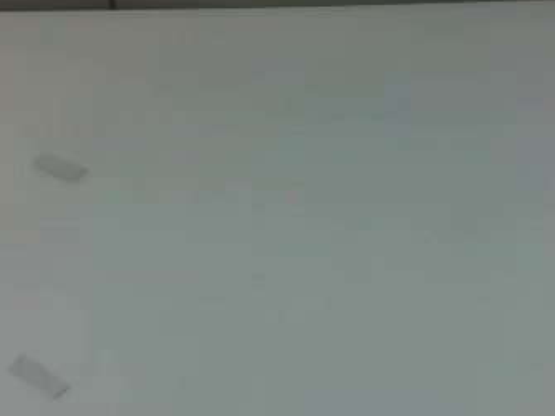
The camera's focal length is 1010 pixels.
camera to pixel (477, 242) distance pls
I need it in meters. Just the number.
0.52

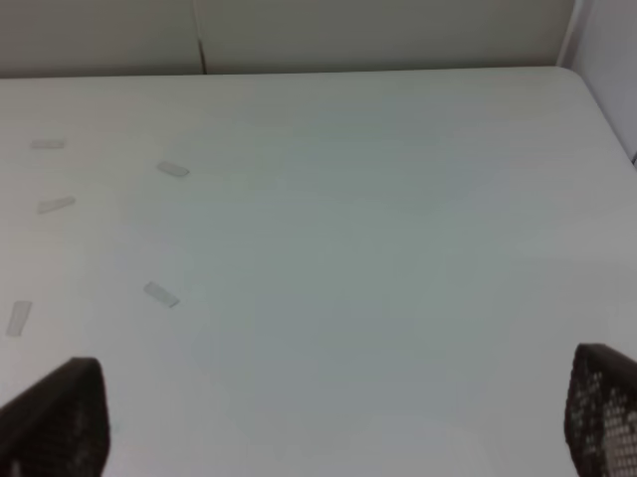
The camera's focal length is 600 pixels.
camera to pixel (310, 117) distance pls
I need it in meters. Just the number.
0.61

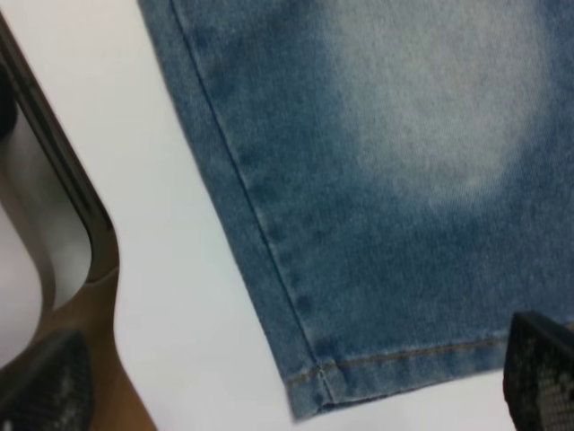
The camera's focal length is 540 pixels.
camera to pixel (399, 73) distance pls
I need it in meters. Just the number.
0.24

